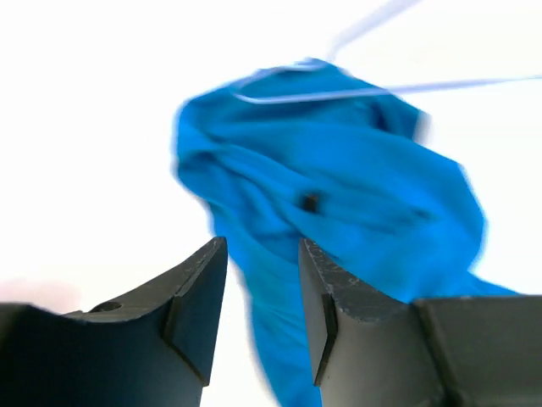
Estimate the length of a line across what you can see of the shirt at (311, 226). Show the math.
Physical size ≈ 18.7 cm
Endpoints: (234, 262), (455, 162)
Apparent size = √((455 − 234)² + (262 − 162)²) = 243 px
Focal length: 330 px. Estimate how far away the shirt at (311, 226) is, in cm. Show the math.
Depth = focal length × physical size / apparent size = 330 × 18.7 / 243 = 25.4 cm
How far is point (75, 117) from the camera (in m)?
0.291
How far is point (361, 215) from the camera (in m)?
0.246
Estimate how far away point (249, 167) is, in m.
0.259
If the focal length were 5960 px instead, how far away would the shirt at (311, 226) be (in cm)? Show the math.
Depth = focal length × physical size / apparent size = 5960 × 18.7 / 243 = 458.7 cm
